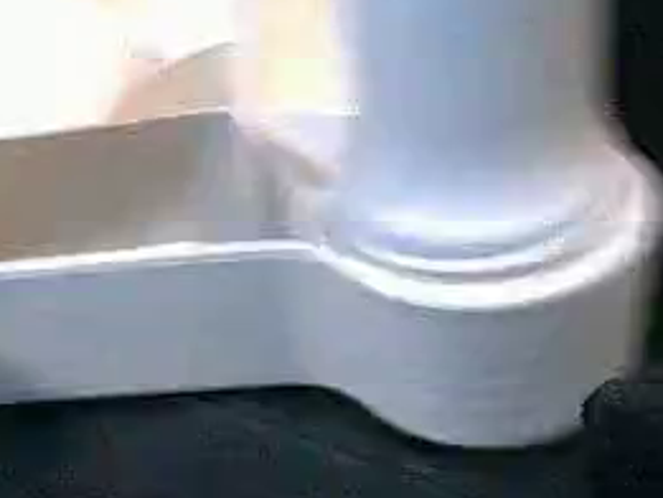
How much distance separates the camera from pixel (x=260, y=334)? Pixel (x=260, y=334) is at a depth of 195 mm.
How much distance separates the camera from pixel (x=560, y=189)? Pixel (x=560, y=189) is at a depth of 169 mm.
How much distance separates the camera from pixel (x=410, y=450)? Pixel (x=410, y=450) is at a depth of 186 mm.
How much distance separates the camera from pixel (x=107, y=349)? Pixel (x=107, y=349) is at a depth of 197 mm.
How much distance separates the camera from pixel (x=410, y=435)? Pixel (x=410, y=435) is at a depth of 190 mm.
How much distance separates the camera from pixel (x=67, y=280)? Pixel (x=67, y=280) is at a depth of 187 mm.
